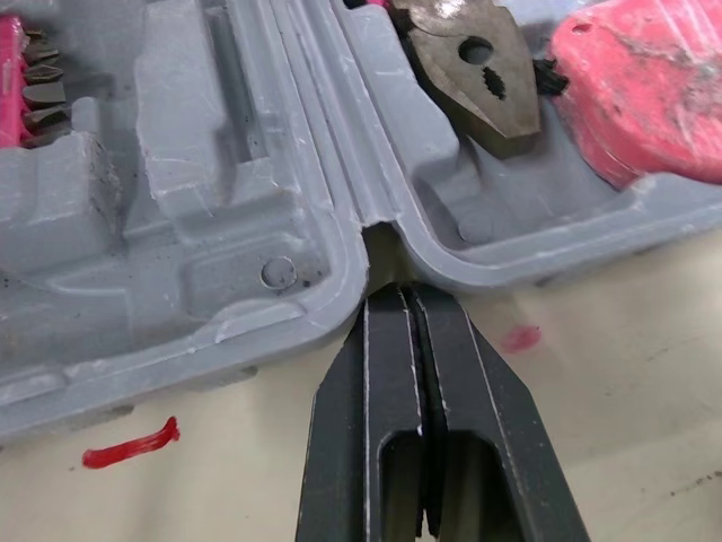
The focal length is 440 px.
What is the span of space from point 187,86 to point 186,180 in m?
0.027

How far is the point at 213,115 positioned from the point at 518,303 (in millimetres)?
83

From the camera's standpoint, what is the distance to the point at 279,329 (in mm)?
78

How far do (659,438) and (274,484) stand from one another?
0.265 feet

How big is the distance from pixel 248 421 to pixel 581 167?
0.327ft

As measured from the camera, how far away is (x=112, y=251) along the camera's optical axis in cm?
10.0

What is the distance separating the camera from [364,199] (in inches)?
3.59

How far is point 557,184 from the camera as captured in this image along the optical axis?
108 millimetres

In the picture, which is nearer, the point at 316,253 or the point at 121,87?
the point at 316,253

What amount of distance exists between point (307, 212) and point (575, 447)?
0.248ft

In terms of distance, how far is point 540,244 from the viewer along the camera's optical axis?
0.087 metres

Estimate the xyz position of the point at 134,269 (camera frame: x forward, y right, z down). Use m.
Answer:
(0.100, -0.052, -0.001)

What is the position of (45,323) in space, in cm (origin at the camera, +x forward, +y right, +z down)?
(9.5, -6.9, 1.1)

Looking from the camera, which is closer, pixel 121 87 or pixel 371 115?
pixel 371 115

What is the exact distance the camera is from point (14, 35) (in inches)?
4.49

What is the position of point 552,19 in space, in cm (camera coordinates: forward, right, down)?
(11.8, 5.1, -6.8)

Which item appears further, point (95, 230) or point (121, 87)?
point (121, 87)

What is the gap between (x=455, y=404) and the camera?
60 millimetres

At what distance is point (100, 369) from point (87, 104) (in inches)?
3.01

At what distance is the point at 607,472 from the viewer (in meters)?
0.089

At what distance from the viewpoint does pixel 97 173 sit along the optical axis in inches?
3.95
